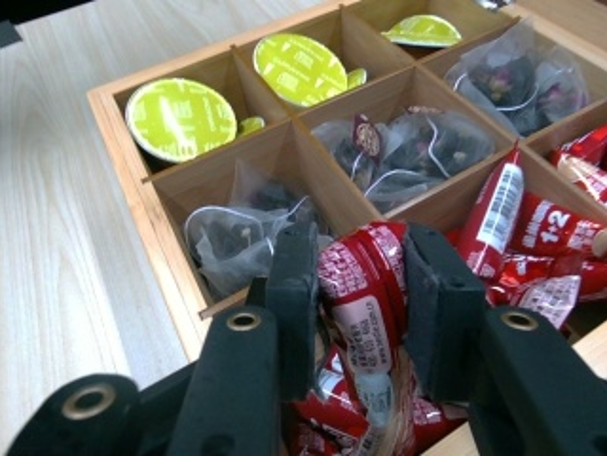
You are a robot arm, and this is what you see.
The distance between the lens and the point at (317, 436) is 15.3 centimeters.
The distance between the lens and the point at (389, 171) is 18.1 centimeters.
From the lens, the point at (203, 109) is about 21.6 centimeters away.
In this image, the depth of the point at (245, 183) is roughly 19.1 centimeters.
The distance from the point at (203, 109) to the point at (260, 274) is 10.2 centimeters.
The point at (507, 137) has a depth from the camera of 16.7 centimeters.
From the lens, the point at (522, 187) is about 15.6 centimeters away.
